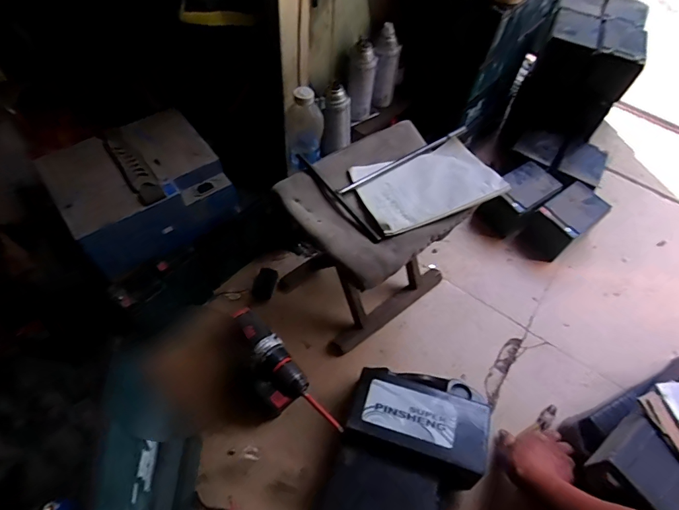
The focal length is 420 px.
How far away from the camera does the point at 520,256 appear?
0.946 meters

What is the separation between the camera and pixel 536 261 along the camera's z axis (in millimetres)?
940

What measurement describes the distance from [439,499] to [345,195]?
0.465m

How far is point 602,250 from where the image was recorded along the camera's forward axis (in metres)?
0.982

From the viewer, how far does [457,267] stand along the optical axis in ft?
2.969

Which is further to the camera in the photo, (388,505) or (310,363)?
(310,363)

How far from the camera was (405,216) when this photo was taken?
24.25 inches

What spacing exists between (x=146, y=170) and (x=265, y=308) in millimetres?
348

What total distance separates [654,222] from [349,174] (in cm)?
87.3

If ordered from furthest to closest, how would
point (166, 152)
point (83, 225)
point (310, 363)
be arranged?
point (310, 363)
point (166, 152)
point (83, 225)

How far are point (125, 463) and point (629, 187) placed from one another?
128.1 cm

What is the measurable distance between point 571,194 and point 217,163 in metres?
0.788

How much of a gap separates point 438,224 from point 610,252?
602mm

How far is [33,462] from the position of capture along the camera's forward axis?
321 mm

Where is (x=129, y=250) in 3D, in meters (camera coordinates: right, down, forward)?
(-0.311, -0.006, 0.618)

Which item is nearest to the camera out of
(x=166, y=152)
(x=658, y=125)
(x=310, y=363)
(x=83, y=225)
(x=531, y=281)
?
(x=83, y=225)

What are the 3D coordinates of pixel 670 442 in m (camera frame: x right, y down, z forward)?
(0.474, 0.268, 0.600)

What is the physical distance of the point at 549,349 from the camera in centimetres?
83.1

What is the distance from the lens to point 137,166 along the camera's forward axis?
0.616 meters

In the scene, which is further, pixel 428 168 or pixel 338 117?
pixel 338 117

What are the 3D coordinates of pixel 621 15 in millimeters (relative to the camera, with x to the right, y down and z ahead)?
(671, -571, 997)

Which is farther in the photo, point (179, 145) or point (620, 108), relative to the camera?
point (620, 108)

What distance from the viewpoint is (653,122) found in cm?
128.8
